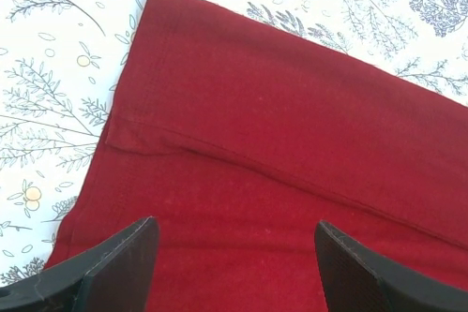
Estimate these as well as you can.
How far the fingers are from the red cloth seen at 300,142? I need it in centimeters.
13.9
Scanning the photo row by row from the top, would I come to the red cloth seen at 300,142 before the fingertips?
yes
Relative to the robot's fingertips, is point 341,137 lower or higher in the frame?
higher
